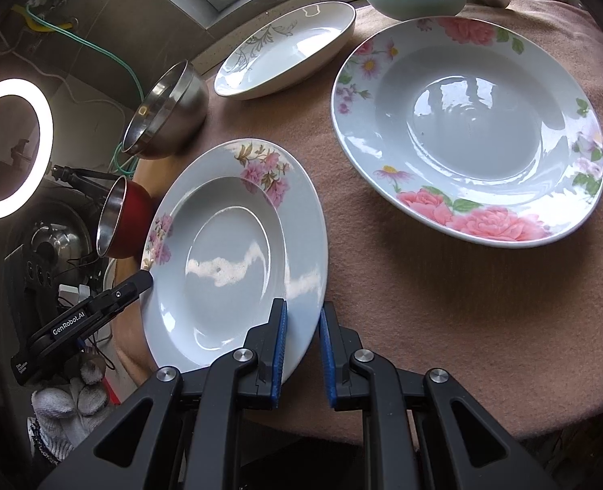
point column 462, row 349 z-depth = 101 mm.
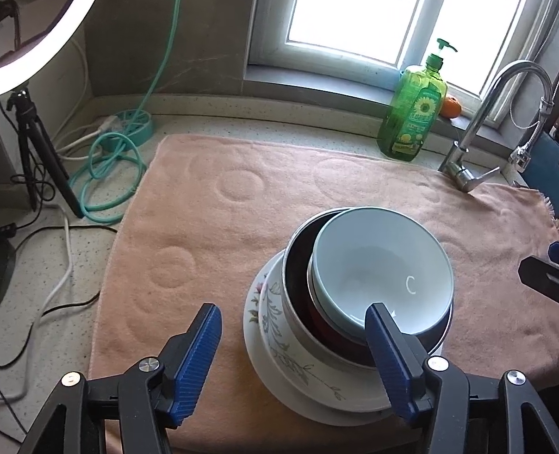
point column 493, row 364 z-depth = 267 mm.
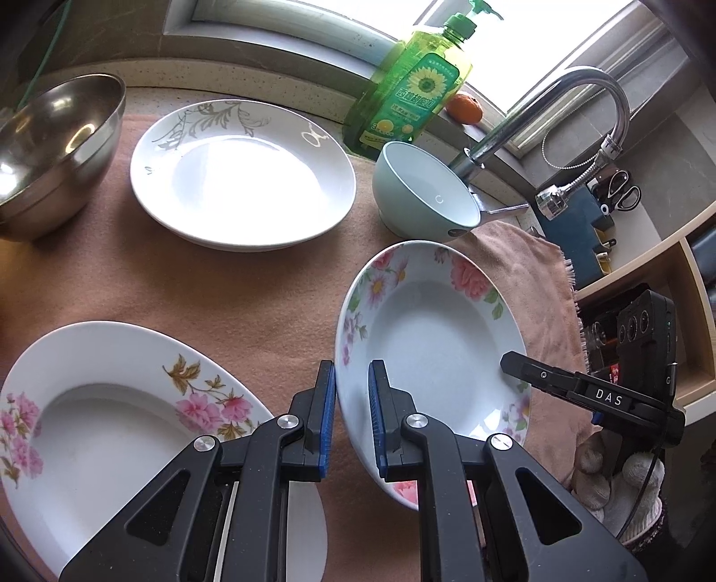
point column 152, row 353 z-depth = 104 mm.
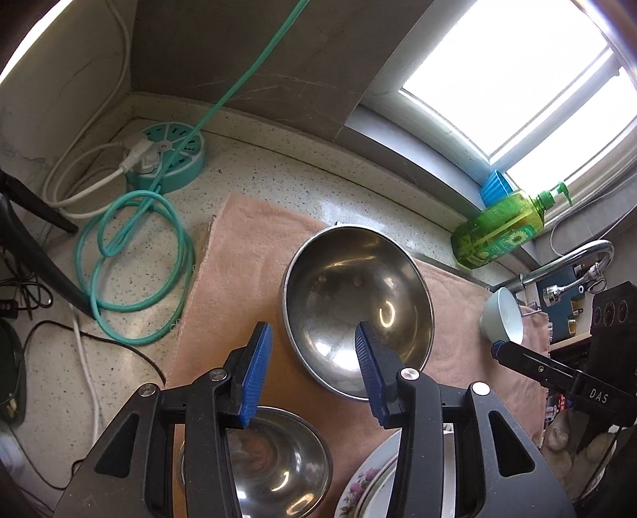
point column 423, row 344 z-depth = 200 mm.
